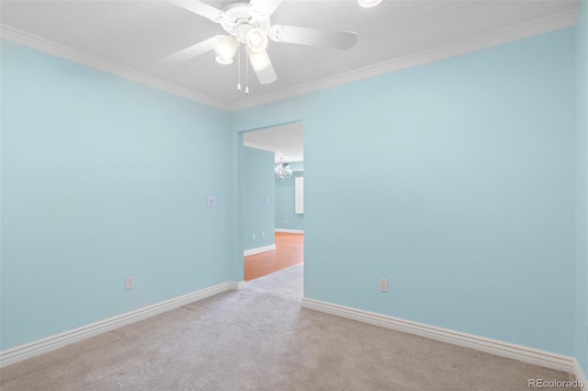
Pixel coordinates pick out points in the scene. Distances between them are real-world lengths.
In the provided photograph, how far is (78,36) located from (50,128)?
0.77m

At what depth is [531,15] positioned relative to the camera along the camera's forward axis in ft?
6.65

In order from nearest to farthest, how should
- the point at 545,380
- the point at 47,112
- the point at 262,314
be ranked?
the point at 545,380, the point at 47,112, the point at 262,314

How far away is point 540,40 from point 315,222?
2.39 metres

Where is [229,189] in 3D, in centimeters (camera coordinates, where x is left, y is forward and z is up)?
(90, 403, 8)

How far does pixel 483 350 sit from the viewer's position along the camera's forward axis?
7.53 ft

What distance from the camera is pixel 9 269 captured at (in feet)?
7.12

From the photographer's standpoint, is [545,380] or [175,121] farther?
[175,121]

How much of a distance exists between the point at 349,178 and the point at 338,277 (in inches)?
41.7

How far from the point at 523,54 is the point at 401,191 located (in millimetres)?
1366

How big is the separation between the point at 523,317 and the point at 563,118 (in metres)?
1.48

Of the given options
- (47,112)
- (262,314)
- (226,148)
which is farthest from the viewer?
(226,148)

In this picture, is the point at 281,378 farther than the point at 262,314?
No

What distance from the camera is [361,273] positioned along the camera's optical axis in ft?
9.61

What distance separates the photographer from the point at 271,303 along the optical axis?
345cm

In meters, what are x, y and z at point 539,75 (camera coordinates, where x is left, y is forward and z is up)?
(-1.81, 2.12, 0.88)

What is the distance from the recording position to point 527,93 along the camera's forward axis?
217 centimetres

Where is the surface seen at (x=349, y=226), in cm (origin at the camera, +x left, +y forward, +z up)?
(-58, 300, -32)

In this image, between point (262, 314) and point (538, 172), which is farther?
point (262, 314)

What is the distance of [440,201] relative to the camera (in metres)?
2.52

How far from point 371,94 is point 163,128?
2273mm

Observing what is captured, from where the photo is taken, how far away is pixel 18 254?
2.22 metres

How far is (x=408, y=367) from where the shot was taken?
6.91ft
